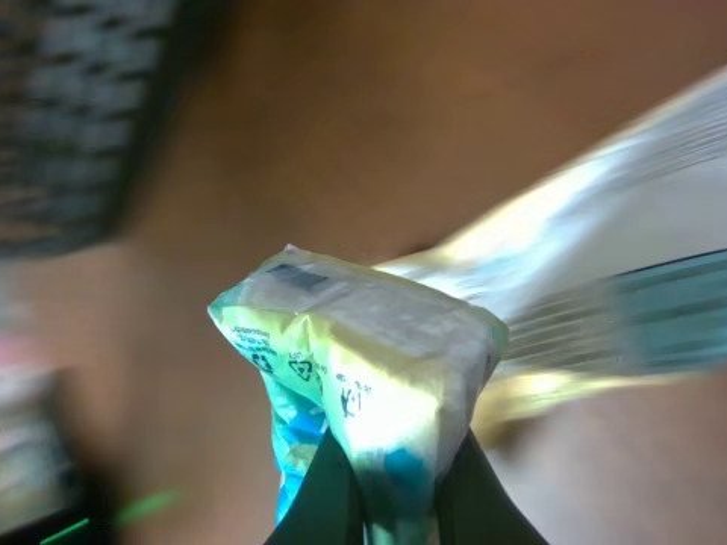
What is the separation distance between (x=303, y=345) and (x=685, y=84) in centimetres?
18.0

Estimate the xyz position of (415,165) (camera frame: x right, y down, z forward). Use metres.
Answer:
(0.028, -0.056, 0.259)

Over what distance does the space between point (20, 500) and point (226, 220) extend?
0.421m

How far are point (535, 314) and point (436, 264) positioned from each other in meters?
0.054

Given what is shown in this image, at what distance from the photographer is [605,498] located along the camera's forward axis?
197 mm

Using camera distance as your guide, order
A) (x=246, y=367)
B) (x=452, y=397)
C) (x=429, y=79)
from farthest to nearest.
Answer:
1. (x=246, y=367)
2. (x=429, y=79)
3. (x=452, y=397)

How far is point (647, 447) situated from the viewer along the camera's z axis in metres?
0.188

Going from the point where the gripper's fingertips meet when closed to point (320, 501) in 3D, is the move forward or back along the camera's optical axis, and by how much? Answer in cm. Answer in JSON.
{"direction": "back", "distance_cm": 3.2}

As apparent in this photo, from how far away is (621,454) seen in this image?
19.4 centimetres

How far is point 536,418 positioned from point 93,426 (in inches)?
18.34

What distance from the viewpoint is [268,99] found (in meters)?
0.342

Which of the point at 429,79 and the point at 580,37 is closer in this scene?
the point at 580,37

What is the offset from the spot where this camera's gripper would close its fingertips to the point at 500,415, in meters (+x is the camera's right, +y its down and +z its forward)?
(0.056, 0.028, 0.117)

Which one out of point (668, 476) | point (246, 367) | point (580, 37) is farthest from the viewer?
point (246, 367)

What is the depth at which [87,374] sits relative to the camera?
520 millimetres

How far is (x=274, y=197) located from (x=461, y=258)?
166mm

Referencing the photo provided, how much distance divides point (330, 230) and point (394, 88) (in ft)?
0.293

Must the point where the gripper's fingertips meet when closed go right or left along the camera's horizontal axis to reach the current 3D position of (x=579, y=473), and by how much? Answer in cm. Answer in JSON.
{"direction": "right", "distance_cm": 8.8}

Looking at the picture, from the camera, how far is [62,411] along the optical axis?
22.00 inches

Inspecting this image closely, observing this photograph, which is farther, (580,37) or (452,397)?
(580,37)

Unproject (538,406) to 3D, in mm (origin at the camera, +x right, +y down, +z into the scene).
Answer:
(77, 59, 213)

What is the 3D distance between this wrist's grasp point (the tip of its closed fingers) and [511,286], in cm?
11.0

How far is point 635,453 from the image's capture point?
191 millimetres

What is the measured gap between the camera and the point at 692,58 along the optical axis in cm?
17.7

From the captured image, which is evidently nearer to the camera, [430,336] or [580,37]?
[430,336]

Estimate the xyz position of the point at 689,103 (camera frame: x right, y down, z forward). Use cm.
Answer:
(10.3, -5.3, 15.0)

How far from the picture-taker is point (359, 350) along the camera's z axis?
0.078 metres
